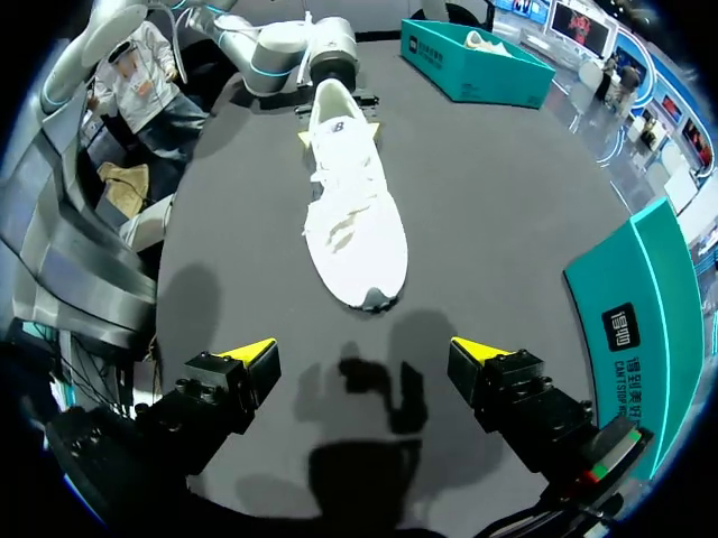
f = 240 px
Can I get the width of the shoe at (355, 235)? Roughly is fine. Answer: 3 in
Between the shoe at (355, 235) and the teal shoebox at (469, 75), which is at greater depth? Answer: Looks like the teal shoebox.
